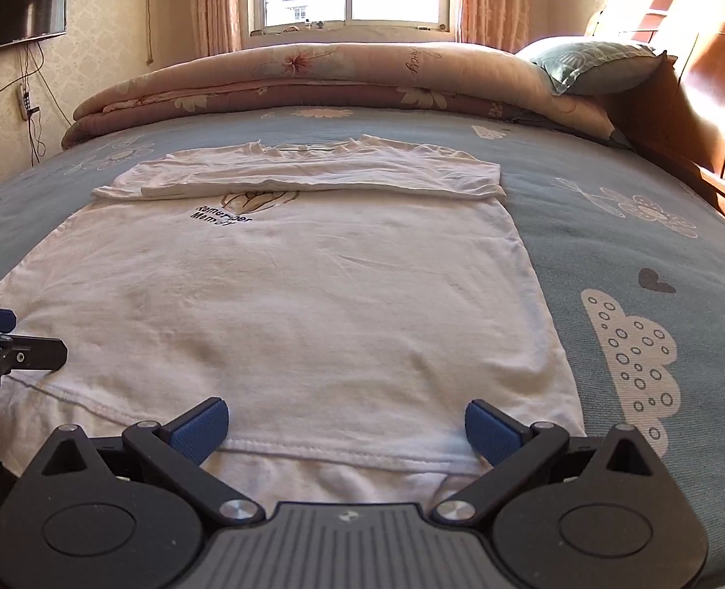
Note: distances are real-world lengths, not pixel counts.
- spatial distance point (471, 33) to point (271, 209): 2296 mm
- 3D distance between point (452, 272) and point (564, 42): 1109 mm
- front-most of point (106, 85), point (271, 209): point (271, 209)
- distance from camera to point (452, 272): 235 mm
